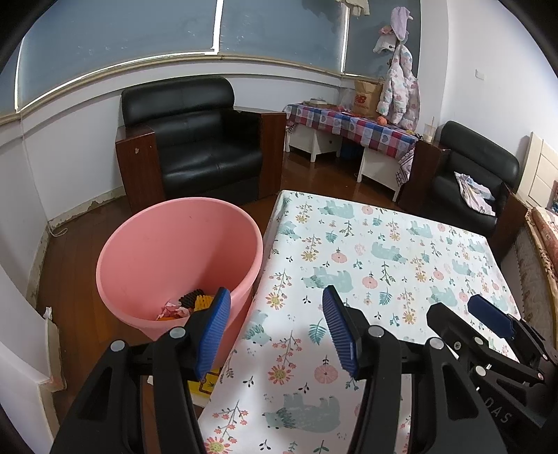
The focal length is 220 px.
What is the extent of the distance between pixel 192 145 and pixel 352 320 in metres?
1.340

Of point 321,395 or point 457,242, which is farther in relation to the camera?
point 457,242

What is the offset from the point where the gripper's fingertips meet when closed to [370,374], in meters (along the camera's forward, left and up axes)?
(-0.072, -0.033, -0.013)

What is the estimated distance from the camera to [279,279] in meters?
0.256

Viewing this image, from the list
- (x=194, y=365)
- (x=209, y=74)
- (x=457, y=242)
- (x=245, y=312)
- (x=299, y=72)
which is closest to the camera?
(x=194, y=365)

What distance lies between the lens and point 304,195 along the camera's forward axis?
40.4 cm

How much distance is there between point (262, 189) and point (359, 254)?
104.9 cm

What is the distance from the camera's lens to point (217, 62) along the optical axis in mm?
1179

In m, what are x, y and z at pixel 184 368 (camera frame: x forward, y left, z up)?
(0.061, 0.033, -0.047)

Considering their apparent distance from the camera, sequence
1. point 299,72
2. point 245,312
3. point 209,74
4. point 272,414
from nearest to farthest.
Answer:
point 272,414, point 245,312, point 209,74, point 299,72

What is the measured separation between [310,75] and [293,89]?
0.911 feet

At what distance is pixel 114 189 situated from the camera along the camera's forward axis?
1.282m

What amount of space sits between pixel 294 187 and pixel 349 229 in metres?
1.240

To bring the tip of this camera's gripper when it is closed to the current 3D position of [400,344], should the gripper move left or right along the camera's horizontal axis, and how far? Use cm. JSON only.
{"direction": "right", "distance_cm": 5.1}

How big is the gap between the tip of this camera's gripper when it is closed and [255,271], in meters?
0.095

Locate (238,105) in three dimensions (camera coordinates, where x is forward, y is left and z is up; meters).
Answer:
(1.577, 0.337, 1.123)

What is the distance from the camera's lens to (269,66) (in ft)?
4.751

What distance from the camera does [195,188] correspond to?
3.149 feet

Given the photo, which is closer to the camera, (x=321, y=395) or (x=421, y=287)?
(x=321, y=395)

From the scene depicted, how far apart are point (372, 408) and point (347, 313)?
0.051 m

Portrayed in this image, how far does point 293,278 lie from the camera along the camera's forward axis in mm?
266

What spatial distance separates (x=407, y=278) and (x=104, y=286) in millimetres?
406

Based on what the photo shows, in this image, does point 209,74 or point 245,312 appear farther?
point 209,74

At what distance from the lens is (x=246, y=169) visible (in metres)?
1.096

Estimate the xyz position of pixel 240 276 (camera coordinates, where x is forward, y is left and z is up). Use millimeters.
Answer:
(346, 62, -65)

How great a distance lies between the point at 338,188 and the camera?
1586mm

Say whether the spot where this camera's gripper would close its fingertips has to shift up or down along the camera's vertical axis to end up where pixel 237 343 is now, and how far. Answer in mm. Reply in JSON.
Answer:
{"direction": "down", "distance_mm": 71}
